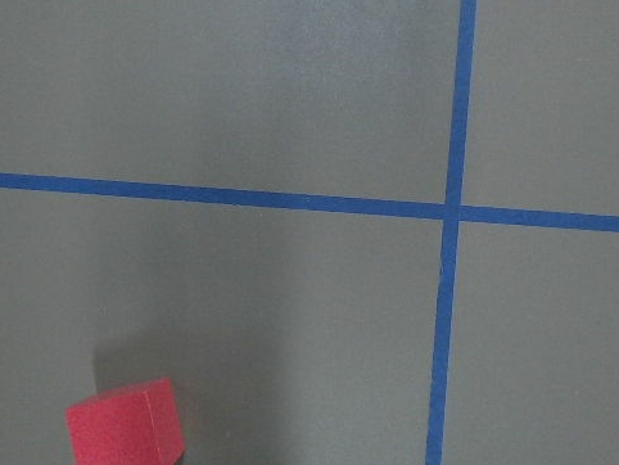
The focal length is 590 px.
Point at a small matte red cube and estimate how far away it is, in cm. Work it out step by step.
Position in the image: (123, 428)
Edge pixels: (72, 446), (178, 424)
Apparent size = √((178 − 72)² + (446 − 424)²) = 108 px
True size ≈ 6.7 cm
Depth = focal length × true size / apparent size = 590 × 6.7 / 108 = 36.6 cm
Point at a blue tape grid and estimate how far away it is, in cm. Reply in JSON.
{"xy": [452, 212], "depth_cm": 38.4}
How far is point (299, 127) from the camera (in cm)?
39.1
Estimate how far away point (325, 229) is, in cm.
38.9
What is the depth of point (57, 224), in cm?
39.9
